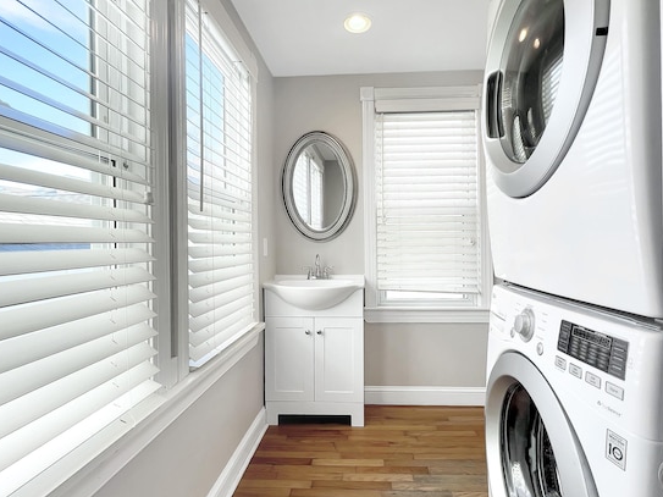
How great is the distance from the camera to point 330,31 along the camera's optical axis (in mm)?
2240

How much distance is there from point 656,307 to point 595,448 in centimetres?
24

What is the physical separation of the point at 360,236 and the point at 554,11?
2093mm

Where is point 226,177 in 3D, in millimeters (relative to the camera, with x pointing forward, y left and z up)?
(1923, 506, 341)

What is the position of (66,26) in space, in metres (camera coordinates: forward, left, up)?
(0.94, 0.62, 0.52)

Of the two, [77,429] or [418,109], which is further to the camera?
[418,109]

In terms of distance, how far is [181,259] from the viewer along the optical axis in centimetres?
136

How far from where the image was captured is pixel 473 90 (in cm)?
272

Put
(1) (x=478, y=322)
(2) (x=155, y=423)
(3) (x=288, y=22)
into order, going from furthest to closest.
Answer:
(1) (x=478, y=322)
(3) (x=288, y=22)
(2) (x=155, y=423)

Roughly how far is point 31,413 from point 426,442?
6.59ft

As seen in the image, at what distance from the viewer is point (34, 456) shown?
0.82m

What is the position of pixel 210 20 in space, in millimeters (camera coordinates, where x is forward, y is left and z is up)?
(1695, 510, 964)

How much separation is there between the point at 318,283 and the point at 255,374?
0.71 meters

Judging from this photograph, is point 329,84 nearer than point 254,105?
No

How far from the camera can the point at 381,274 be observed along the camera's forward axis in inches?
110

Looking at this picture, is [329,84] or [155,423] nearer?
[155,423]

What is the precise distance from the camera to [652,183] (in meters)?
0.53

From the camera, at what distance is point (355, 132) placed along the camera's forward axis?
280 cm

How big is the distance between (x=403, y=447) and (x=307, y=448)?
0.53 meters

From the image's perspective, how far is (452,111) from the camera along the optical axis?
2.78m

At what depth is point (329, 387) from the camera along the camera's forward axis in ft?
8.08

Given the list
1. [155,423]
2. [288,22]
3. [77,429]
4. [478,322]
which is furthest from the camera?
[478,322]

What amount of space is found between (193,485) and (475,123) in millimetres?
2633
